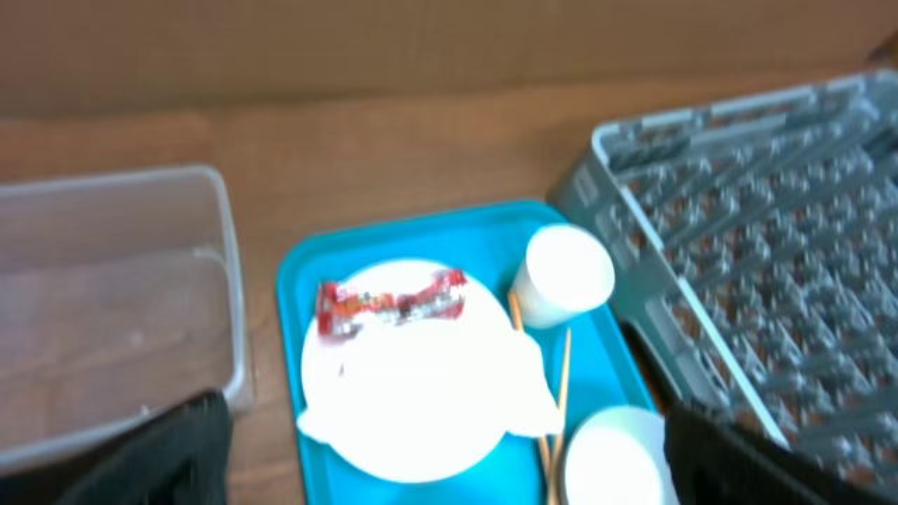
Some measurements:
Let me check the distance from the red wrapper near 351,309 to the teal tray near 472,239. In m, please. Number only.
0.160
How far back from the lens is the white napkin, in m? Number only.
0.379
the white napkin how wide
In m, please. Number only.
0.095
